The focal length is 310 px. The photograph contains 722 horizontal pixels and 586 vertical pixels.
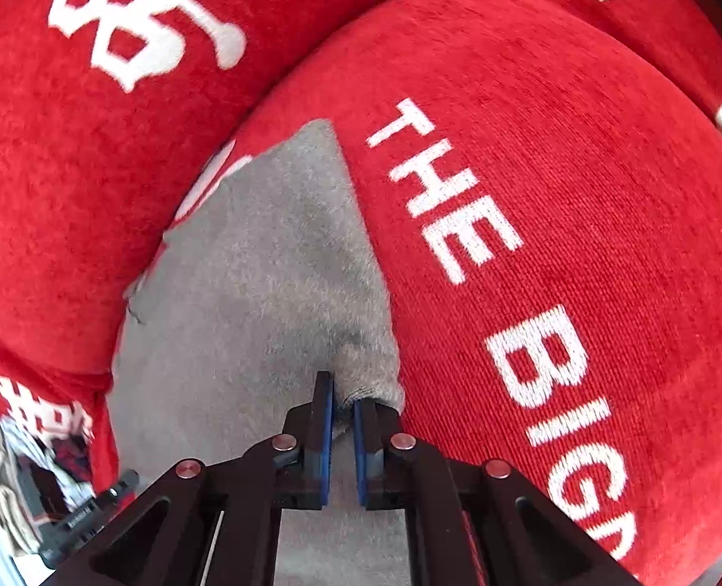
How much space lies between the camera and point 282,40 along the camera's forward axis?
16.6 cm

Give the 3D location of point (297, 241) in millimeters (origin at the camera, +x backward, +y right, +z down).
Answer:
(-152, -32, -26)

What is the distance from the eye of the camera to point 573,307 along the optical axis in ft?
0.319

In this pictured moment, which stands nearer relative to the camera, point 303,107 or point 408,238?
point 408,238

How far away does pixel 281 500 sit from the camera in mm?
64

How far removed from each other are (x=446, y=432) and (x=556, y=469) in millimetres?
50

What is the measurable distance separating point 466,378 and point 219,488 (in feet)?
0.313

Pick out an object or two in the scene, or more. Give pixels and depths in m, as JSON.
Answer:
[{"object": "sweater", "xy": [257, 282], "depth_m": 0.164}]

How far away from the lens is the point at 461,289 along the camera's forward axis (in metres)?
0.122

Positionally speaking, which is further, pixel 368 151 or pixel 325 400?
pixel 368 151

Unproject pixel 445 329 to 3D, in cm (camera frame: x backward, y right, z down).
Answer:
(-12.3, 3.5, 1.4)

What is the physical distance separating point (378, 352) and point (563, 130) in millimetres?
132

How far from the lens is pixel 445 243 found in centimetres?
12.8

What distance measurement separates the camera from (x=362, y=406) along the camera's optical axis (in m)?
0.097

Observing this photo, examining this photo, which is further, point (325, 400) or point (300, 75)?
point (300, 75)

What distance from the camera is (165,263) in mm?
252

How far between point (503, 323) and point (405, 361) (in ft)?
0.145

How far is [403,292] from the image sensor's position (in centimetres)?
13.5
